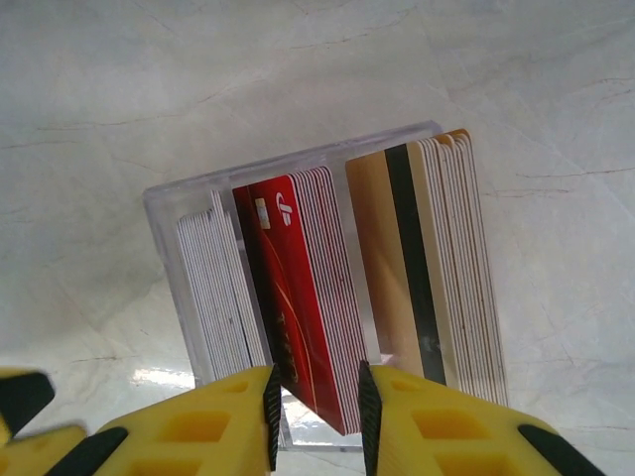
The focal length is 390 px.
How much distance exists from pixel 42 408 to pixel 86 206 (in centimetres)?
9.2

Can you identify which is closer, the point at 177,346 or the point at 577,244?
the point at 577,244

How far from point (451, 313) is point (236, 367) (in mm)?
72

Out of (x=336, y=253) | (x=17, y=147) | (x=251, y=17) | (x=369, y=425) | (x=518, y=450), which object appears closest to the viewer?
(x=518, y=450)

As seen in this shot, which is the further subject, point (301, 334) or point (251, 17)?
point (251, 17)

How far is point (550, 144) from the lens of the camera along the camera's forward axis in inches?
6.36

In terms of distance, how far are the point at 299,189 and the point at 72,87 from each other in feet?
0.467

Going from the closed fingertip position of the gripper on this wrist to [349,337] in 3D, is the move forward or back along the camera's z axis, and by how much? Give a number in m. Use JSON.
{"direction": "forward", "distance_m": 0.024}

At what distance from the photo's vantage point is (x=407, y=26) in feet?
0.525

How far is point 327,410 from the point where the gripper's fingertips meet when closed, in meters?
0.039

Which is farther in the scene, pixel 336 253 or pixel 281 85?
pixel 281 85

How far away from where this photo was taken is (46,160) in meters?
0.187

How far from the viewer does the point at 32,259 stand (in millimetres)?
197

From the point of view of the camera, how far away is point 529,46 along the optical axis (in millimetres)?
156

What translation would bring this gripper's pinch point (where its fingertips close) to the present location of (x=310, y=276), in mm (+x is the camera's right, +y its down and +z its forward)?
(-2, -24, 20)

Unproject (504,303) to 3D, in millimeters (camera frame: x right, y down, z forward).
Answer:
(86, 29, 175)

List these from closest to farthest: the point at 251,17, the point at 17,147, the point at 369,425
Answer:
the point at 369,425 → the point at 251,17 → the point at 17,147

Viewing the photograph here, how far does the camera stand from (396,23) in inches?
6.31

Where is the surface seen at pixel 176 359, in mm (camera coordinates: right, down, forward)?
(-70, 61, 198)

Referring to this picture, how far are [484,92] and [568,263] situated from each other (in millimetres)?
82

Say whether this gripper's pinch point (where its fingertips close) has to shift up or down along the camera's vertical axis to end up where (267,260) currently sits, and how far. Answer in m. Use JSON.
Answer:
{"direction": "up", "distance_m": 0.028}

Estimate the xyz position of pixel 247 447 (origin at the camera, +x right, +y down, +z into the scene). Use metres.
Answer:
(-0.010, 0.032, 0.060)

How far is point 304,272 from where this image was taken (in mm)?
115

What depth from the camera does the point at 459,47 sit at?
159mm

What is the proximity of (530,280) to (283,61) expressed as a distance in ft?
0.475

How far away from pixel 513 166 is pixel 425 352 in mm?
101

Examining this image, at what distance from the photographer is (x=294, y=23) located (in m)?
0.165
